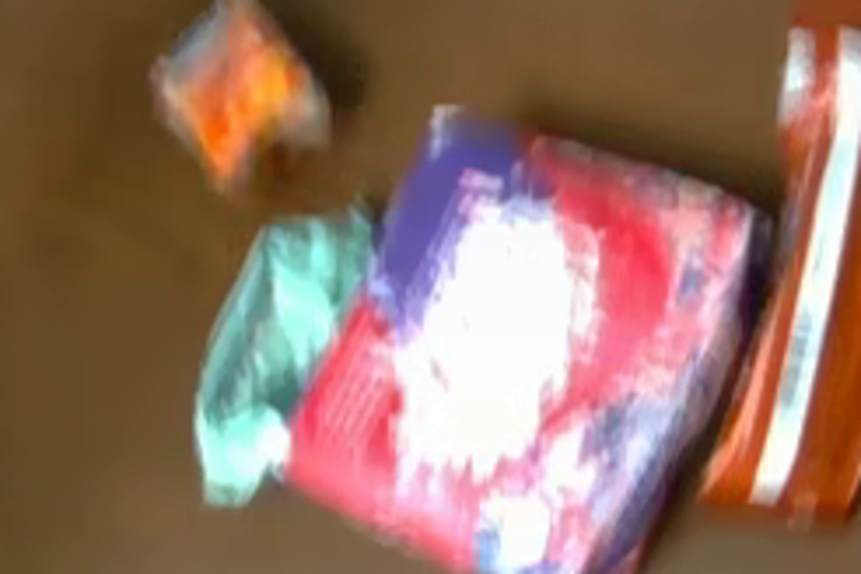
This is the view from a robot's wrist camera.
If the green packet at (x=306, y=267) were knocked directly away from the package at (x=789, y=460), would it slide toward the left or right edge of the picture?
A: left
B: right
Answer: A
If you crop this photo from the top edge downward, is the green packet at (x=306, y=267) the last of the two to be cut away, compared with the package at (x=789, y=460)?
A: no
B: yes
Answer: A
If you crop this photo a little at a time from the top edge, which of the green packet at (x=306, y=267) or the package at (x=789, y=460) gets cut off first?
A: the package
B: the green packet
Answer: B
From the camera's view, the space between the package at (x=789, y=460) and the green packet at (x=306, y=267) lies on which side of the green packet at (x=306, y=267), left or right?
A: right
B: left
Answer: A
